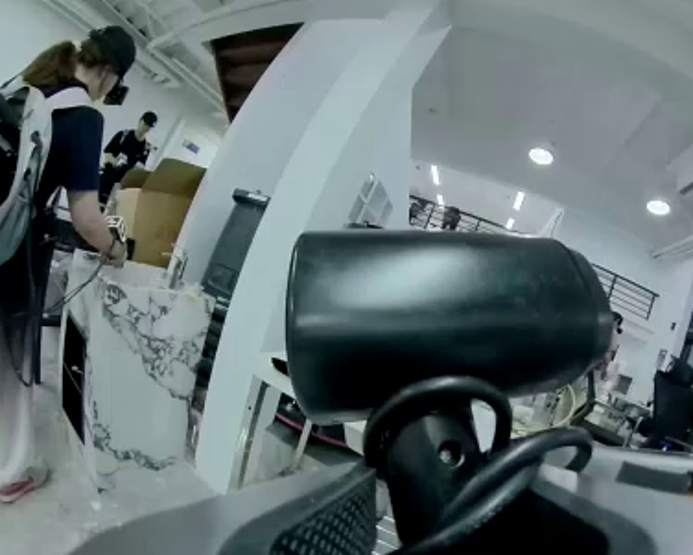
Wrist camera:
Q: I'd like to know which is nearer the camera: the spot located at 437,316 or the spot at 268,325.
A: spot located at 437,316
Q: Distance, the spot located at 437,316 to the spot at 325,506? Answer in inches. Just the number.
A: 2.8
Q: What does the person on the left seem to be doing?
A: They seem to be handling something at a counter while wearing a backpack.
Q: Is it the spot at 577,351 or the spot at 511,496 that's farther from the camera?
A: spot at 577,351
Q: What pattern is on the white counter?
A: Dark marble-like veins
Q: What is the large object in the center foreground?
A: A black cylindrical device with a cable
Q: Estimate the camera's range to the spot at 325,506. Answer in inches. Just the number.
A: 2.6
